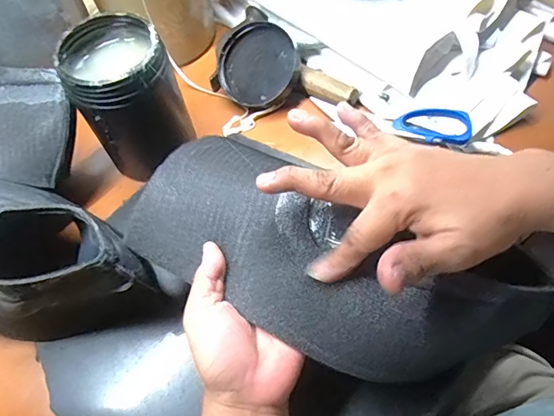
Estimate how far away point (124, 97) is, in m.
0.392
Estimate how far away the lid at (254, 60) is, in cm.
51.0
